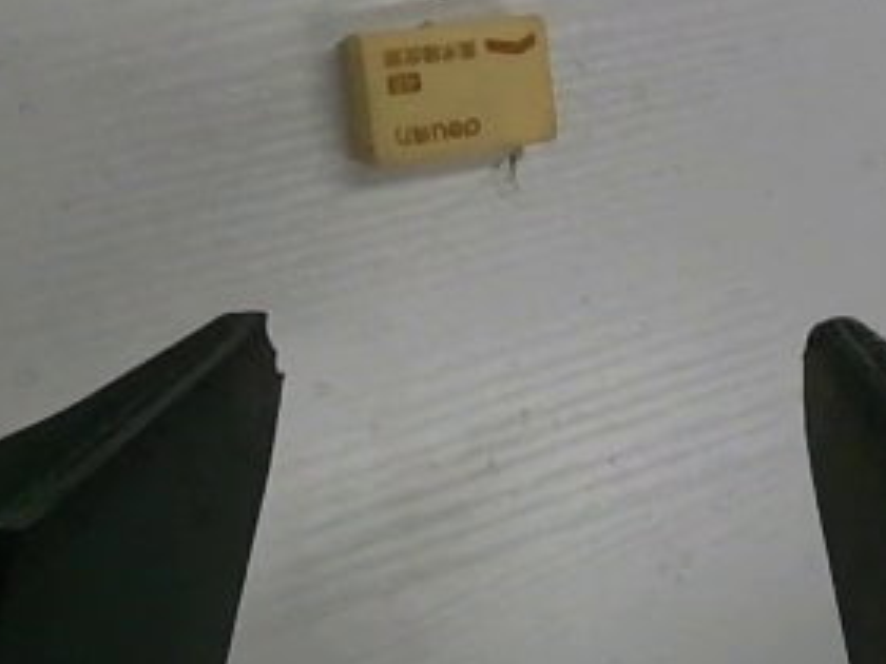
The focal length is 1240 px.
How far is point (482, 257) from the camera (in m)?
0.221
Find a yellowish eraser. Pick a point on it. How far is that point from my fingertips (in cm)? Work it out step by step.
Where the fingertips would meet: at (536, 342), depth ≈ 14.9 cm
Yellowish eraser: at (450, 96), depth ≈ 20.3 cm
Forward = object depth - fingertip depth = 20.3 - 14.9 = 5.4 cm
Right of the fingertips ≈ -1.6 cm
Down from the fingertips ≈ -3.4 cm
Total distance = sqrt(forward^2 + right^2 + down^2) = sqrt(5.4^2 + (-1.6)^2 + (-3.4)^2) = 6.6 cm
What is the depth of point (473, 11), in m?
0.216
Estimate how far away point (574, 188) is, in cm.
22.8
